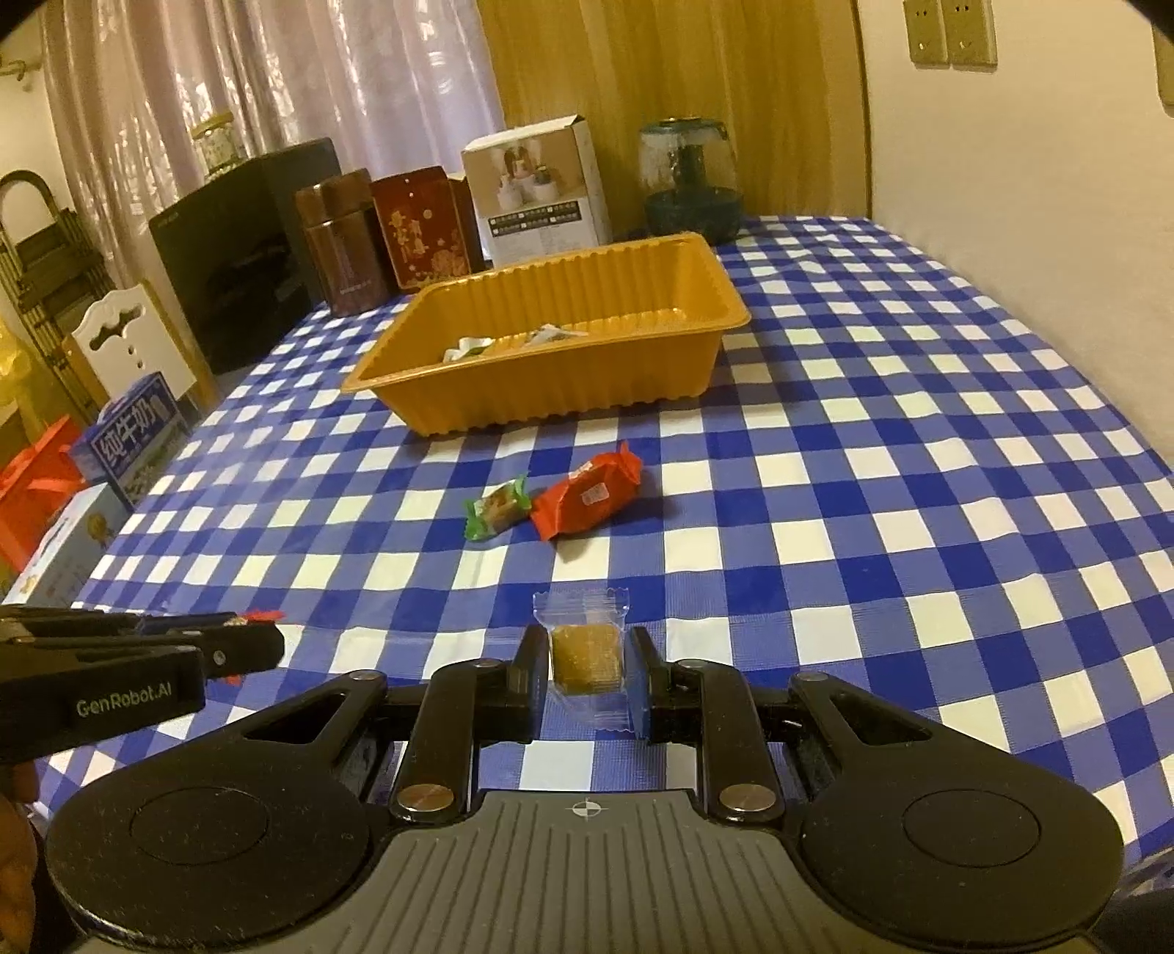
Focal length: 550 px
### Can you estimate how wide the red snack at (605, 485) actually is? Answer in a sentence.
A gripper closing on the red snack at (605, 485) needs an opening of about 2.9 cm.

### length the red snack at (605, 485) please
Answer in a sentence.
The maximum extent of the red snack at (605, 485) is roughly 6.4 cm.

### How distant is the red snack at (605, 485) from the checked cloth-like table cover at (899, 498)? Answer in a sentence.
The 3D distance between the checked cloth-like table cover at (899, 498) and the red snack at (605, 485) comes to 16.0 cm.

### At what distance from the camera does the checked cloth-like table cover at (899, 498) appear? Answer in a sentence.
The range from the camera to the checked cloth-like table cover at (899, 498) is 26.3 cm.

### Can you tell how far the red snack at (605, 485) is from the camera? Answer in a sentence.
From where the picture was taken, the red snack at (605, 485) is about 27.8 cm away.

